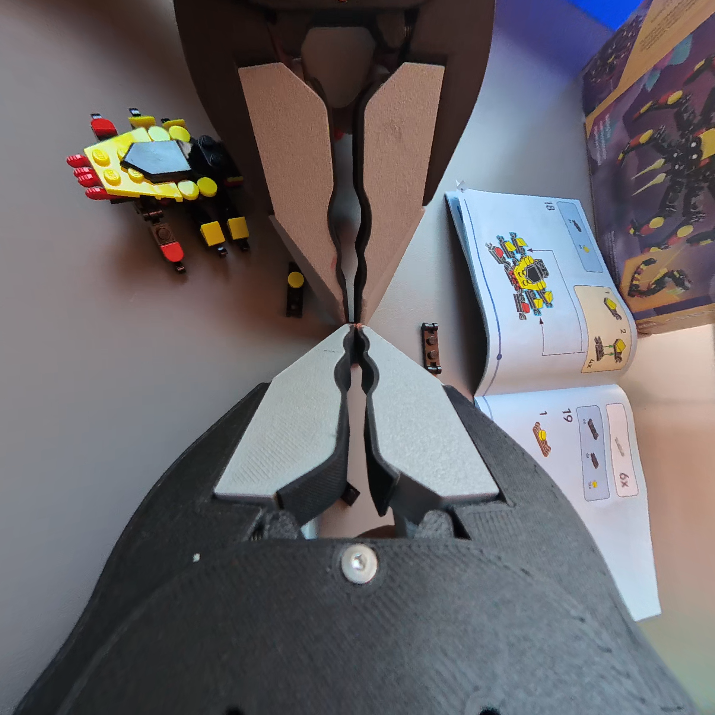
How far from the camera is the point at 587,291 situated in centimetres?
17.9

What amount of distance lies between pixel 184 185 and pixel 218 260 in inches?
1.35

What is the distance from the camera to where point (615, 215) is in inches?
7.67

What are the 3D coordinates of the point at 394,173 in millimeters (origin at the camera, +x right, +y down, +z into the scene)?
(14, -67, 108)

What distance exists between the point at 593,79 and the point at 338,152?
0.656 feet

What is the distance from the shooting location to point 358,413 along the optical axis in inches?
6.14

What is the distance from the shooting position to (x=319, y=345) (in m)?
0.118

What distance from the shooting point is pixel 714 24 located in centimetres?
15.1

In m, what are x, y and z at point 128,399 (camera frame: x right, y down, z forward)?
(-0.103, 0.019, 0.134)

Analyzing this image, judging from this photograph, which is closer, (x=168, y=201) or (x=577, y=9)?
(x=168, y=201)

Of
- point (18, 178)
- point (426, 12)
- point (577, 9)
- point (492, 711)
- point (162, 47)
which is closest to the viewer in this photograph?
point (492, 711)

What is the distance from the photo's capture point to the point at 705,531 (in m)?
0.192

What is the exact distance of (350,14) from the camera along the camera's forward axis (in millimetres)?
86

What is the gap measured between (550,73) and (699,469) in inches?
11.65

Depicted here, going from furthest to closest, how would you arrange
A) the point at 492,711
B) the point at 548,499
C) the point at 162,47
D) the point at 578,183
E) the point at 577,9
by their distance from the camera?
the point at 577,9
the point at 578,183
the point at 162,47
the point at 548,499
the point at 492,711

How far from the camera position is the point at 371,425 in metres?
0.081

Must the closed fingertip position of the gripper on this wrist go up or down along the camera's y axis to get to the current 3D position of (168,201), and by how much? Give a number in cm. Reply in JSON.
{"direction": "up", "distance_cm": 5.7}

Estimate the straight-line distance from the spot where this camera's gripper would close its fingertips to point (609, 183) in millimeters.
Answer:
202

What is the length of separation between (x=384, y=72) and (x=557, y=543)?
146mm

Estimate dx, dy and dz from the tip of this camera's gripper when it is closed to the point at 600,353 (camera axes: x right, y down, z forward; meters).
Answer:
(0.142, 0.012, 0.022)

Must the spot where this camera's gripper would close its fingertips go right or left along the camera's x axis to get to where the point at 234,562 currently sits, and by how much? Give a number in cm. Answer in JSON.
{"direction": "left", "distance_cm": 2.0}

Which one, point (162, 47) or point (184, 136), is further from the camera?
point (162, 47)

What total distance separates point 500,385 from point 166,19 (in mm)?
271

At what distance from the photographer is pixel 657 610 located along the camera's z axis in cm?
17.6

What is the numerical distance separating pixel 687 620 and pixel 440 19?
0.323 m

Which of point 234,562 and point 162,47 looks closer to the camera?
point 234,562

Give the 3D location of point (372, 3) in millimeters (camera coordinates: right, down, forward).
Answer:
(4, -96, 82)
